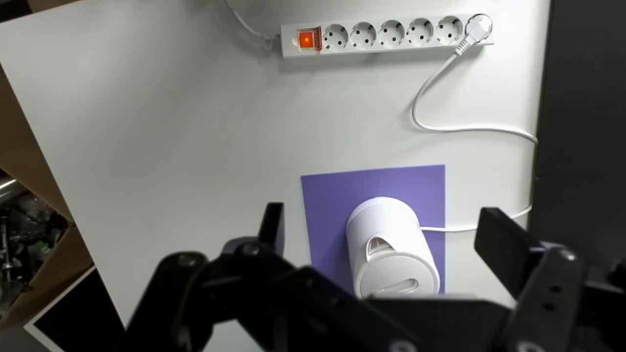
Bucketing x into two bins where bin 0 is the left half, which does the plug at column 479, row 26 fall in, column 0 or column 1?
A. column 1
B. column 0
A
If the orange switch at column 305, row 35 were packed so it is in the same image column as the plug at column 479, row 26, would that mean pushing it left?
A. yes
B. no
B
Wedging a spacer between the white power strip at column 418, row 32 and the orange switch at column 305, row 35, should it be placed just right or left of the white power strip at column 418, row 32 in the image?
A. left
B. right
A
